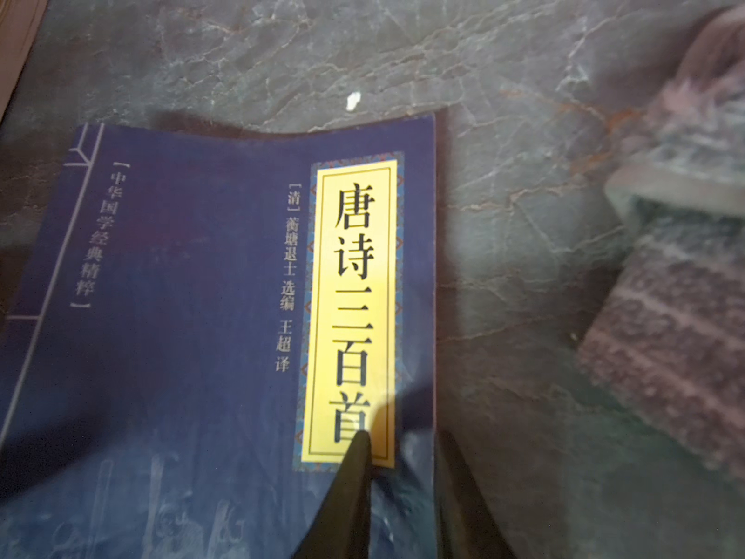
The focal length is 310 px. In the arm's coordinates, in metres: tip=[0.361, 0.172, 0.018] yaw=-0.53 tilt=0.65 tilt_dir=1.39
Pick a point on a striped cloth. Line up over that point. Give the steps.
Striped cloth: pixel (735, 300)
Spot straight below the gripper: (405, 453)
Error right in the image ~ 0.075 m
Error up in the image ~ 0.042 m
Image right, in the arm's axes = (cos(yaw), sin(yaw)) = (cos(-0.53), sin(-0.53)) = (0.863, -0.506)
Image up, in the arm's axes = (-sin(yaw), cos(yaw)) = (0.506, 0.863)
Move = error right * image right + error up * image up = 0.075 * (0.863, -0.506) + 0.042 * (0.506, 0.863) = (0.086, -0.002) m
New position = tip + move = (0.361, 0.172) + (0.086, -0.002) = (0.447, 0.170) m
Distance to move = sqrt(0.086**2 + (-0.002)**2) = 0.086 m
Lined up already (within 0.02 m)? 0.086 >= 0.02, so no
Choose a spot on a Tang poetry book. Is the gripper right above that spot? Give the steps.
Tang poetry book: pixel (179, 315)
Spot straight below the gripper: (405, 453)
Error right in the image ~ -0.084 m
Error up in the image ~ 0.039 m
Image right, in the arm's axes = (cos(yaw), sin(yaw)) = (cos(-0.53), sin(-0.53)) = (0.863, -0.506)
Image up, in the arm's axes = (-sin(yaw), cos(yaw)) = (0.506, 0.863)
Move = error right * image right + error up * image up = -0.084 * (0.863, -0.506) + 0.039 * (0.506, 0.863) = (-0.053, 0.076) m
New position = tip + move = (0.361, 0.172) + (-0.053, 0.076) = (0.308, 0.248) m
Distance to move = sqrt((-0.053)**2 + 0.076**2) = 0.093 m
Lined up (within 0.02 m)? 0.093 >= 0.02, so no
